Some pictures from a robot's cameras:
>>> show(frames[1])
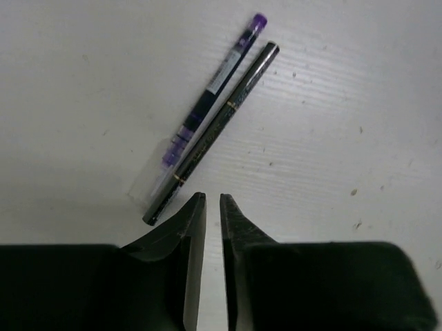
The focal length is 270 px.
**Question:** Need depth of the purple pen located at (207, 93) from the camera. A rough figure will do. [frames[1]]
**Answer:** 7 inches

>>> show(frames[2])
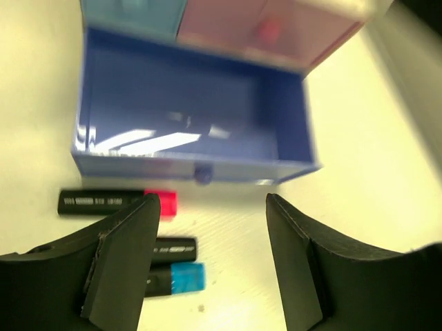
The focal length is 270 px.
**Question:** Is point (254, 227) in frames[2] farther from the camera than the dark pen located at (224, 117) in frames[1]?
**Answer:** Yes

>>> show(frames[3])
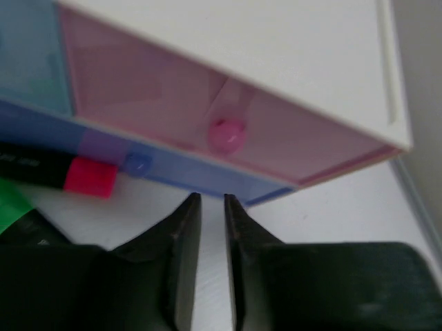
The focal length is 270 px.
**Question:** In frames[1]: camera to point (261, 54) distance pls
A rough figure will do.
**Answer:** 7 inches

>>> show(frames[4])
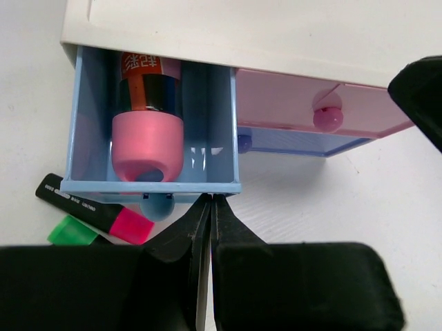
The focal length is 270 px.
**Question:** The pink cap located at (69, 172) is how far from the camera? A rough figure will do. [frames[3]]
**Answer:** 8 inches

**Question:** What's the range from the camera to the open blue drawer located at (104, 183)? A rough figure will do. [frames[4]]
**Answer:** 5 inches

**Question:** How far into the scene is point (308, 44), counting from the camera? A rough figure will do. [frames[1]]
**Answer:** 7 inches

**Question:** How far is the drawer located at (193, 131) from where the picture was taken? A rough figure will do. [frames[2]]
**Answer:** 12 inches

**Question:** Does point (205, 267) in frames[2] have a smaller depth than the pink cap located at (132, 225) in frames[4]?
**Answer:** No

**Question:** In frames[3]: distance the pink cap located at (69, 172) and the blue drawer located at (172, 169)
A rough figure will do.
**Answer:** 3 inches

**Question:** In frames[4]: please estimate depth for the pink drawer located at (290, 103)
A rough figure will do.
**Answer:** 7 inches

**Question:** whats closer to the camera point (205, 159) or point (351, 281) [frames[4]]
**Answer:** Point (351, 281)

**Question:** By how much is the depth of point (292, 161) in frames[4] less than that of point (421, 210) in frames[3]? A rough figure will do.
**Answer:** 3 inches

